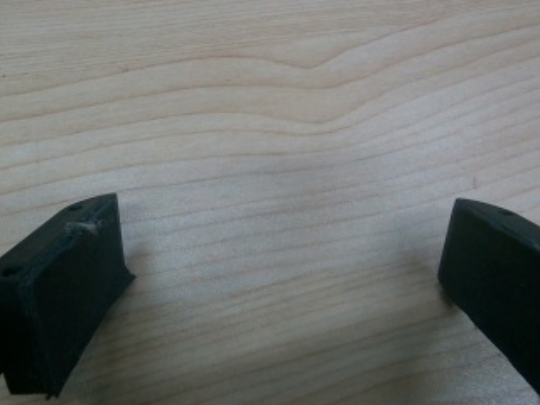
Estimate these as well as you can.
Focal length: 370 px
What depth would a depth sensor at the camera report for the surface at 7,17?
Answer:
137 millimeters
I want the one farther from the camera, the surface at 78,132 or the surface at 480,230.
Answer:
the surface at 78,132
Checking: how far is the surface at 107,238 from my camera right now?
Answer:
79 millimeters
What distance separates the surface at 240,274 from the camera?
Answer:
99 millimeters
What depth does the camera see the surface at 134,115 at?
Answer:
120 millimeters
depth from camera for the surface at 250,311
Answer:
95 millimeters
